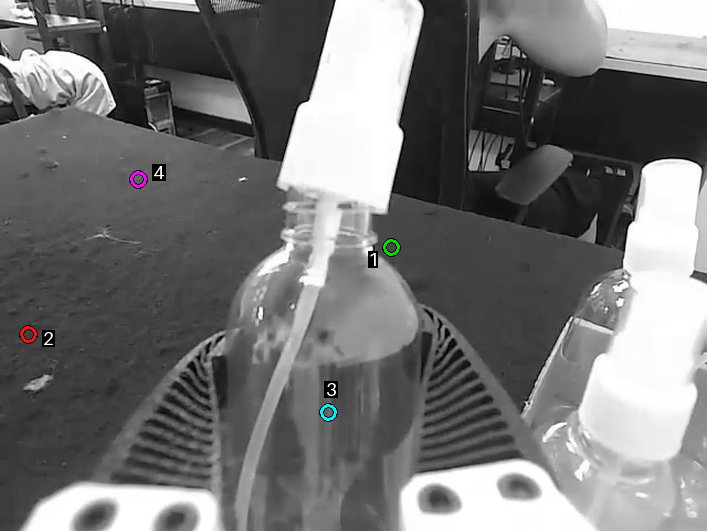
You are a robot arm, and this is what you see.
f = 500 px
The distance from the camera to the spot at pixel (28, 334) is 0.290 metres.
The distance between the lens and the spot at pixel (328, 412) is 0.105 metres.
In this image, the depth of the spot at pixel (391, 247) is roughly 0.390 metres.
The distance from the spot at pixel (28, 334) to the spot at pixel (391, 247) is 0.246 metres.
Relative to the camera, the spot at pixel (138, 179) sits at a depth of 0.486 metres.
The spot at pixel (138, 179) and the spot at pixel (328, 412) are 0.442 metres apart.
